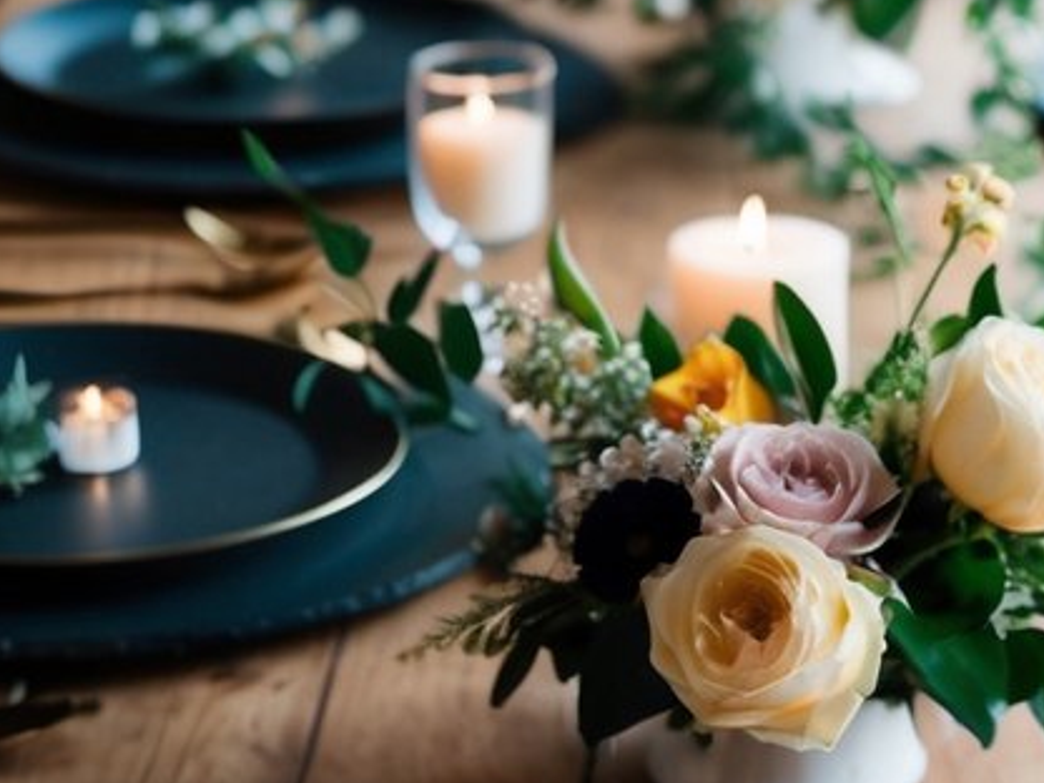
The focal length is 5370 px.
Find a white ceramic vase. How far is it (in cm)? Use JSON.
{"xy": [789, 769], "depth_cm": 183.4}
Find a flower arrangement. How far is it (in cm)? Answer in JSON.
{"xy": [831, 500], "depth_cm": 172.2}
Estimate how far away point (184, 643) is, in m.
1.955
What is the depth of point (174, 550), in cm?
198.3
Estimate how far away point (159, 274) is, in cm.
236.8
